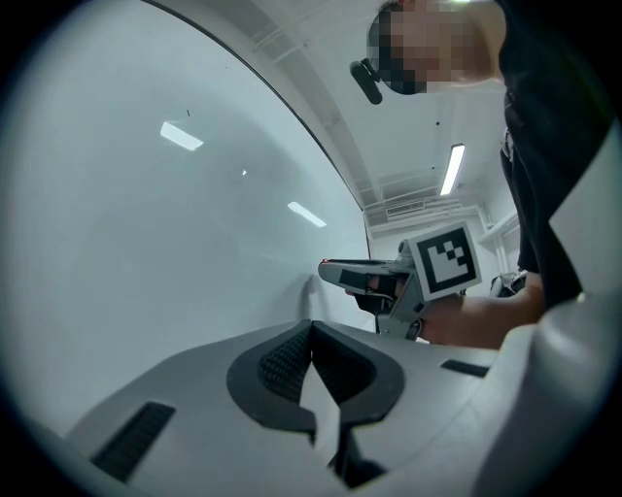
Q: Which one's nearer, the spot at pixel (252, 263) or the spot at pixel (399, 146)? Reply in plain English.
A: The spot at pixel (252, 263) sits closer.
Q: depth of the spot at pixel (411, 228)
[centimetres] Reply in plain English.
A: Roughly 337.8 centimeters from the viewpoint.
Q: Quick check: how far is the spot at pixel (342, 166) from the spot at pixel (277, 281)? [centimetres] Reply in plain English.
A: They're about 273.5 centimeters apart.
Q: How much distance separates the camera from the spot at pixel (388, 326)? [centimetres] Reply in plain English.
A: It's about 17.6 centimeters away.
